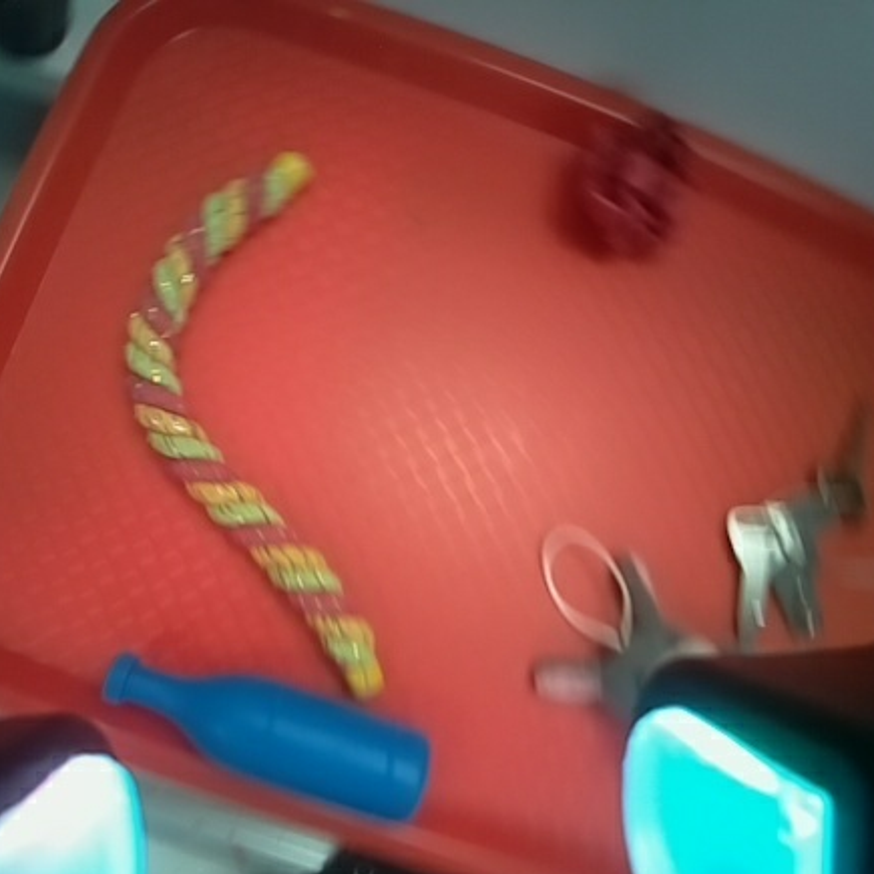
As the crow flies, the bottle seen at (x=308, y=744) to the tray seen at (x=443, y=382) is 5.4 inches.
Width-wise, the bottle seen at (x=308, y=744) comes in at 1.2 inches.
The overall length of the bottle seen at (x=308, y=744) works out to 4.3 inches.
